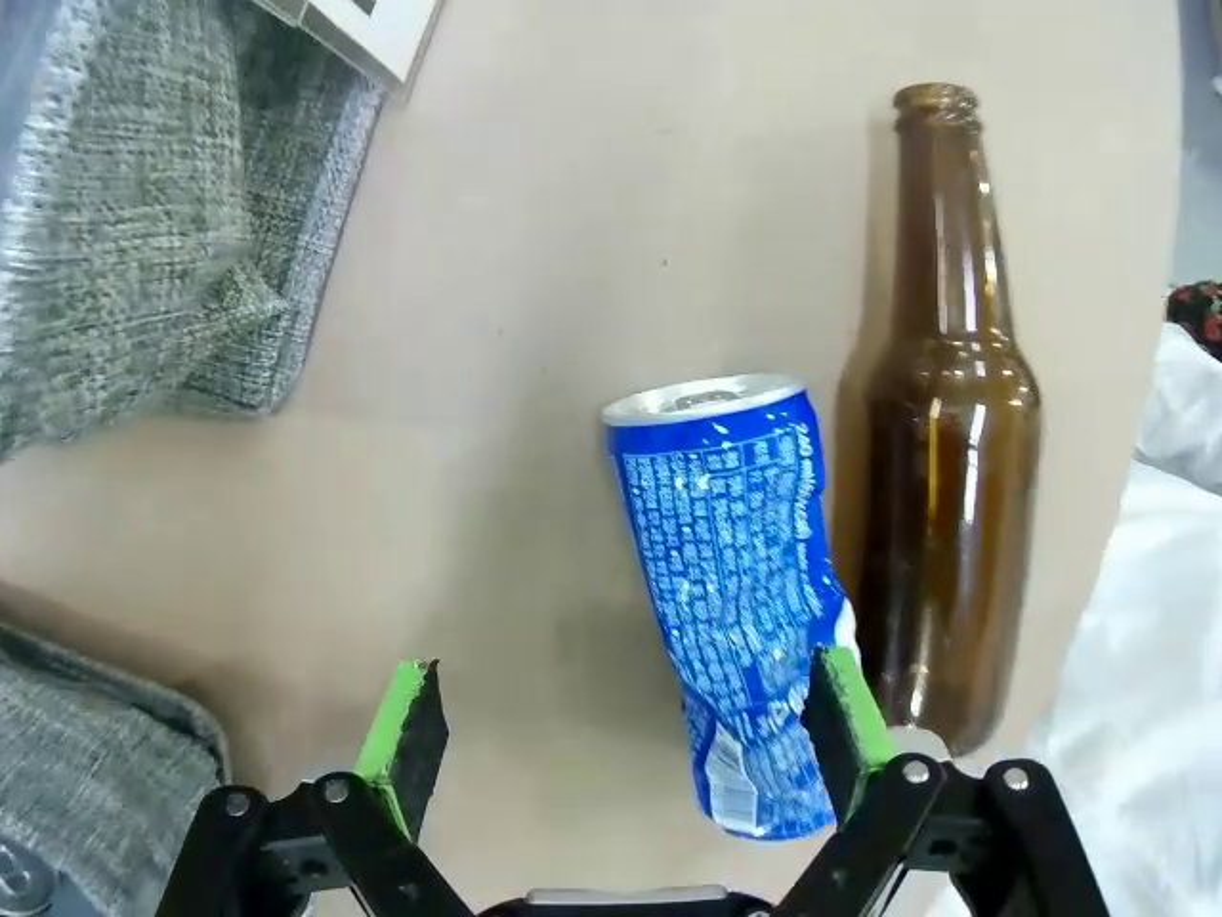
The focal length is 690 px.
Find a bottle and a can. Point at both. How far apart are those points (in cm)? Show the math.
Bottle: at (934, 421), depth ≈ 16.3 cm
Can: at (734, 602), depth ≈ 15.6 cm
Gap in the image plane ≈ 6.9 cm
Depth gap = 16.3 − 15.6 = 0.7 cm
Distance = √(gap in the image plane² + depth gap²) = √(6.9² + 0.7²) = 6.9 cm
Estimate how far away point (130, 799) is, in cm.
13.1
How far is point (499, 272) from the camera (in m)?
0.178
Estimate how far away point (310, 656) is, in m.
0.190
